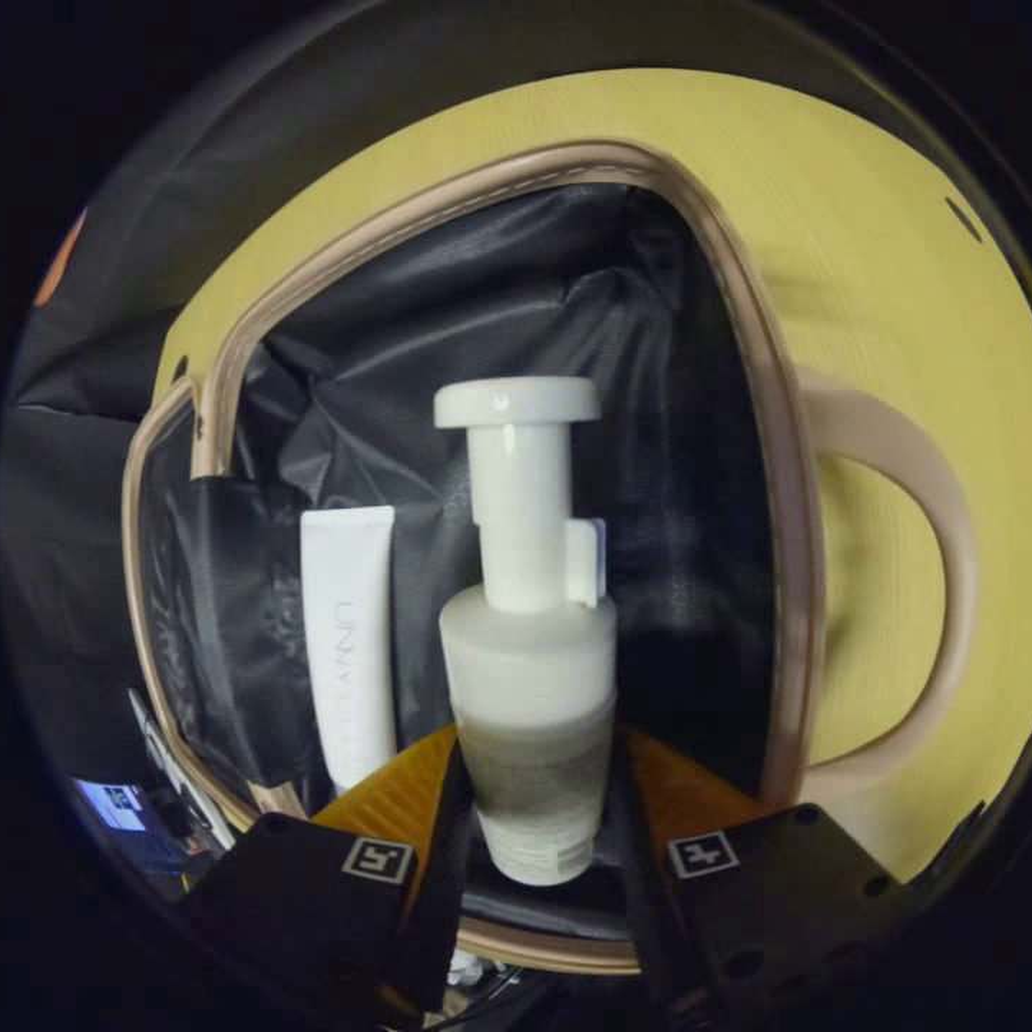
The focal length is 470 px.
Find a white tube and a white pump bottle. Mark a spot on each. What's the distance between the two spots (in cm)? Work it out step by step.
White tube: at (346, 535), depth ~ 21.1 cm
White pump bottle: at (525, 625), depth ~ 9.1 cm
Difference in the image plane ~ 9.0 cm
Depth difference = 21.1 - 9.1 = 12.0 cm
Total distance = sqrt(difference in the image plane**2 + depth difference**2) = sqrt(9.0**2 + 12.0**2) = 15.0 cm
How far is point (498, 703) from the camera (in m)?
0.092
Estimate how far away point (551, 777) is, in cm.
9.7
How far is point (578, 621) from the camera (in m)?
0.091
